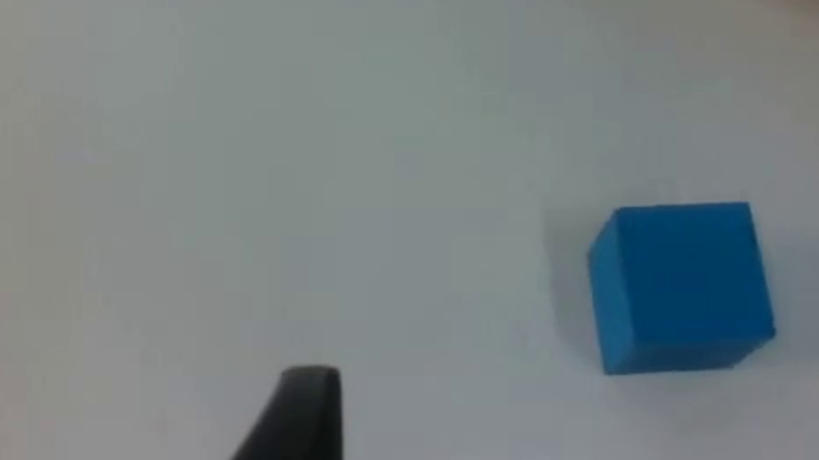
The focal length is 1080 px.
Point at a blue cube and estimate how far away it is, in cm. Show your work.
Position in the image: (678, 285)
Endpoints: (593, 294), (764, 281)
Span in the image = sqrt((764 - 593)^2 + (294 - 281)^2) = 171 px
True span ≈ 6.2 cm
Depth = focal length * true span / span in the image = 1080 * 6.2 / 171 = 39.2 cm
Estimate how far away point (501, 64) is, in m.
0.465
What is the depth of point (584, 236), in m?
0.432
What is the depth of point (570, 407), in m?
0.403
